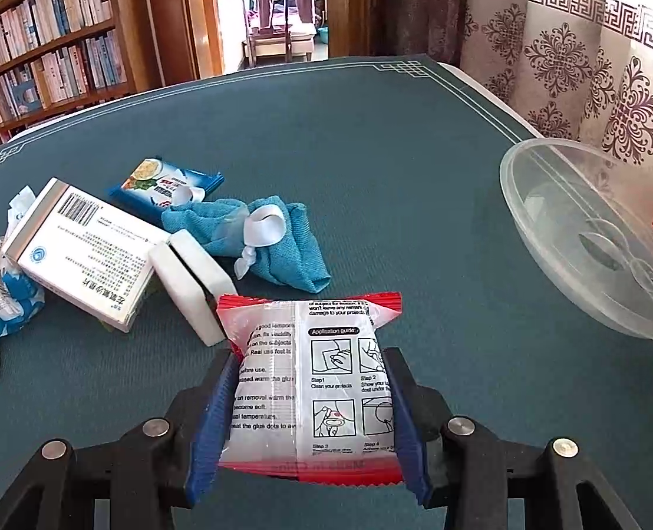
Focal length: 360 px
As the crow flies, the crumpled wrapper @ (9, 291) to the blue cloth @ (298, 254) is 185 millimetres.
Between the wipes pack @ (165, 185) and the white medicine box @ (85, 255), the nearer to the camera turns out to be the white medicine box.
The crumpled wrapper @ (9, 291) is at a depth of 161 millimetres.
